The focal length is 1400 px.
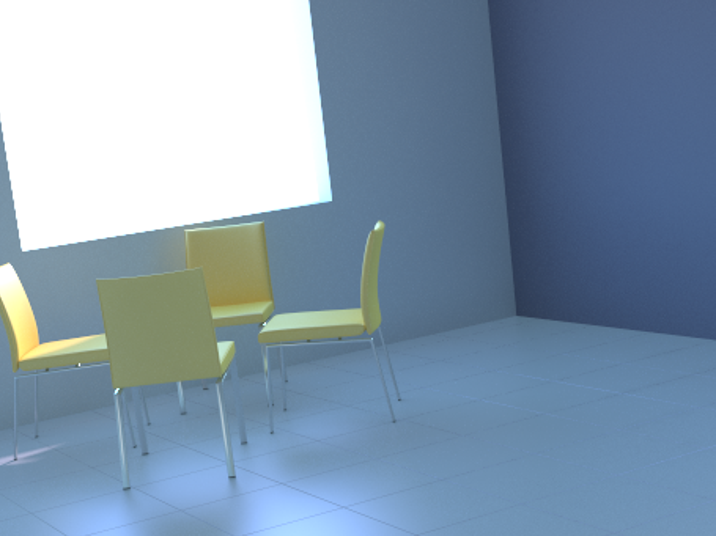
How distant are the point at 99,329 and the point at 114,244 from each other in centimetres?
36

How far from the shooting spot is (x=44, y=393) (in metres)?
5.76

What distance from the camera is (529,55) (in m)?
6.62

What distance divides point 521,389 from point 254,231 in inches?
53.1

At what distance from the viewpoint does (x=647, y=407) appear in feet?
15.9

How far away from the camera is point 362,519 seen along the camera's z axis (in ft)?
12.8

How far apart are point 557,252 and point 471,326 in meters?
0.57

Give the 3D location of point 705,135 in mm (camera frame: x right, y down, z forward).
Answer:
(1399, -526, 5739)

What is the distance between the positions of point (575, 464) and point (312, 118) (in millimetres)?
2718

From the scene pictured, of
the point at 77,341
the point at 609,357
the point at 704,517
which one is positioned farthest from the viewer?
the point at 609,357

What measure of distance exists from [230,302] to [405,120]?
4.36ft

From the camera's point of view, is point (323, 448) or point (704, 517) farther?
point (323, 448)

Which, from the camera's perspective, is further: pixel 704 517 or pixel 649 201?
pixel 649 201

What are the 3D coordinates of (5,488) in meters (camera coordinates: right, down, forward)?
(-1.21, 0.76, 4.72)

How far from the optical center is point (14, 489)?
4.68 metres

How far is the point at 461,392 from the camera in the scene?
213 inches

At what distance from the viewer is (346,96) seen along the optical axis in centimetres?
645

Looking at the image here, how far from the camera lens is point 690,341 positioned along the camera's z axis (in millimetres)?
5882

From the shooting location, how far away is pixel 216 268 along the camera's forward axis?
5.91m

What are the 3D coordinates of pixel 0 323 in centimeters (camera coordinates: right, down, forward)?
(-146, 22, 566)

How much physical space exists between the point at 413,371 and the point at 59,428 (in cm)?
150

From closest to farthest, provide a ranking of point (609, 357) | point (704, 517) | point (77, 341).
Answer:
1. point (704, 517)
2. point (77, 341)
3. point (609, 357)
